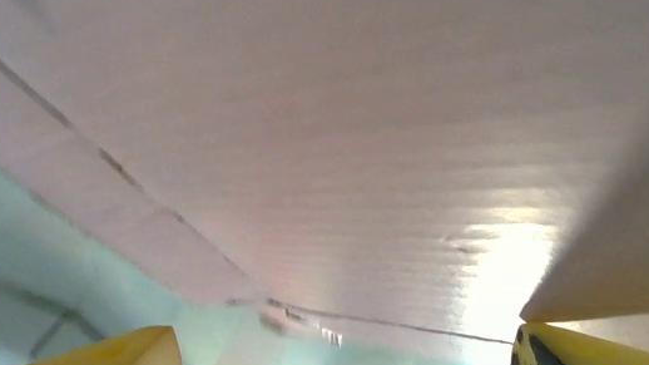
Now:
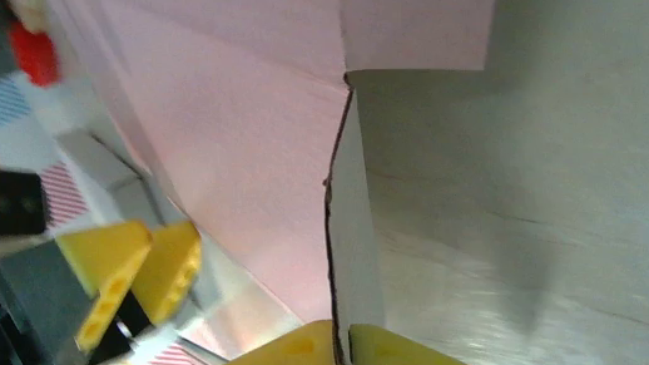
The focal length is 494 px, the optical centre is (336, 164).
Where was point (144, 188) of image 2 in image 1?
[86, 327]
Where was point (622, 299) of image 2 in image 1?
out of view
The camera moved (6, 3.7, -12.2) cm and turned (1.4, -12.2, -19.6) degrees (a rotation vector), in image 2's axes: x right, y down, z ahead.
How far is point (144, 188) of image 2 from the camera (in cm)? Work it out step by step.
In image 1: (86, 327)
Lens distortion: small
Without the rotation = (86, 327) rotated by (-1.4, 12.2, 19.6) degrees = (167, 256)
Parallax in y = 256 - 188 = 68 px
Pixels from centre = 256 - 164 = 92 px
Depth = (focal length * move down - pixels from centre * move ahead) / parallax = (494 * 3.7 - 92 * (-12.2)) / 68 = (1827.8 - (-1122.4)) / 68 = 2950.2 / 68 = 43.4 cm
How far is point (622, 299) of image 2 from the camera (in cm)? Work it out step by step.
In image 1: out of view, so can't triangulate
Depth: about 12.4 cm
